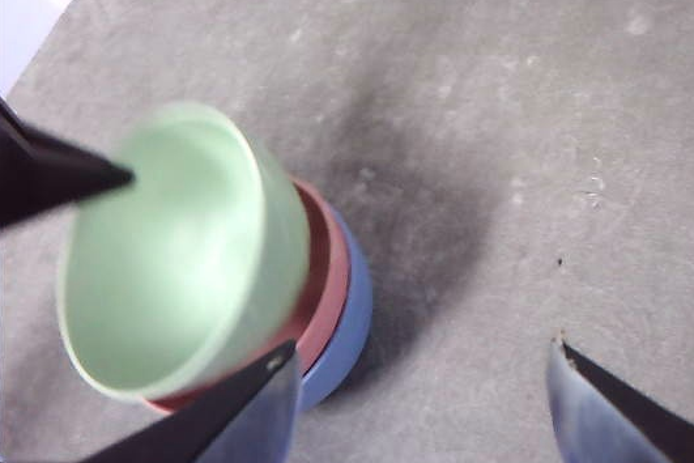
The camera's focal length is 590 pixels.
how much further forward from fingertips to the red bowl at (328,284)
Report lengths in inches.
5.8in
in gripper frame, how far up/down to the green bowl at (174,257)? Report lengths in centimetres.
5.2cm down
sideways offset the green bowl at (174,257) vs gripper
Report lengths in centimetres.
13.6cm to the left
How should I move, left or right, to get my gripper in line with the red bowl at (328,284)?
left
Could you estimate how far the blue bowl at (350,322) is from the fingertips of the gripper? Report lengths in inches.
7.5in
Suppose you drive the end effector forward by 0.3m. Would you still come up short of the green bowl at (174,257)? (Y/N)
N
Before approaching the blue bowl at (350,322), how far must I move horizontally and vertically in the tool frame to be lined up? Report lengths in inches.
1.6in to the left, 3.3in down
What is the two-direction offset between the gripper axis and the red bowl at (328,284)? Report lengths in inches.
1.9in to the left, 2.1in down
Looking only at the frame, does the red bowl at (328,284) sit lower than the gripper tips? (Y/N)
N
